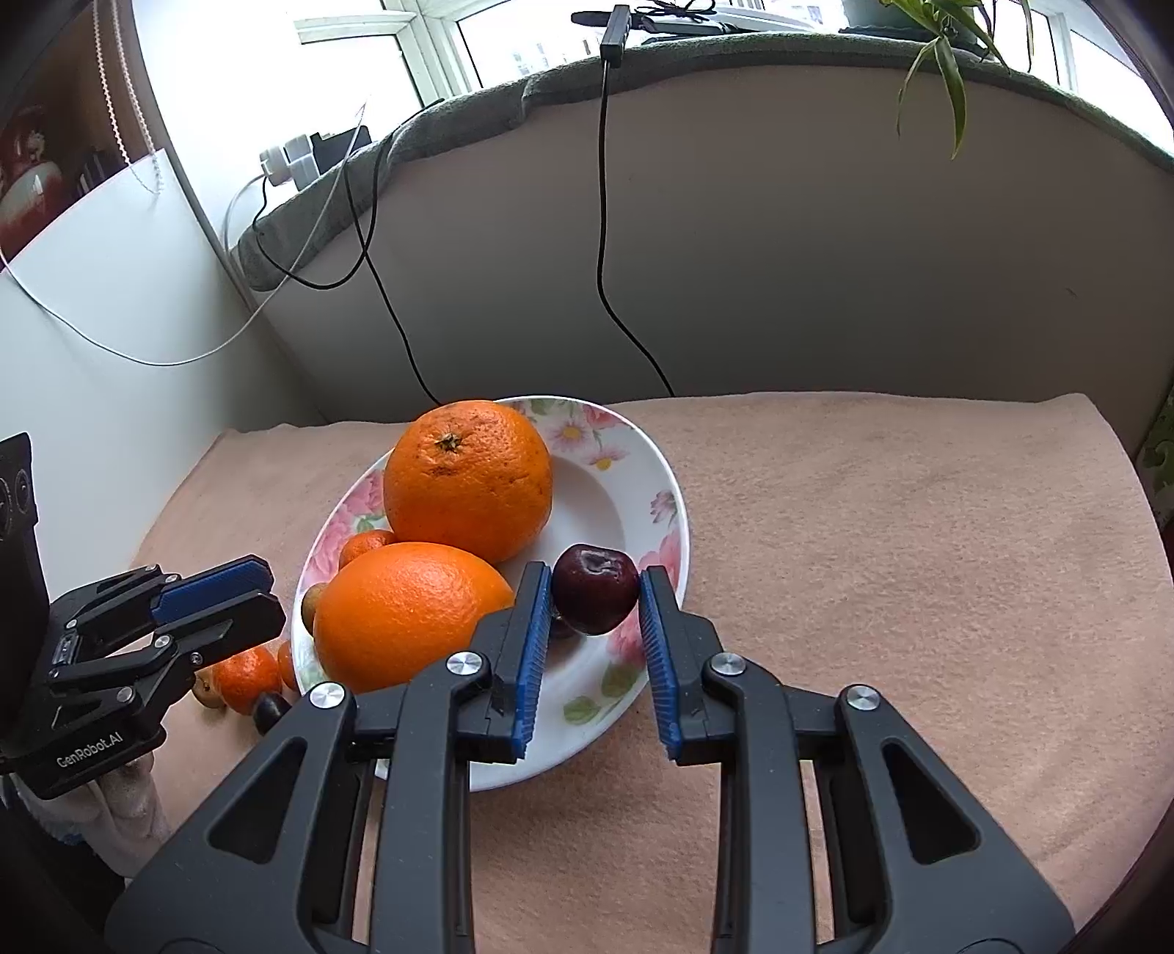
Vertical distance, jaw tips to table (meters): 0.039
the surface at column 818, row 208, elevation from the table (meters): 0.055
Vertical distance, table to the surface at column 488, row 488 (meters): 0.048
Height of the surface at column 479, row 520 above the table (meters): 0.041
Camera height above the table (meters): 0.154
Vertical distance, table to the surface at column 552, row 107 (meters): 0.155
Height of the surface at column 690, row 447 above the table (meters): 0.000
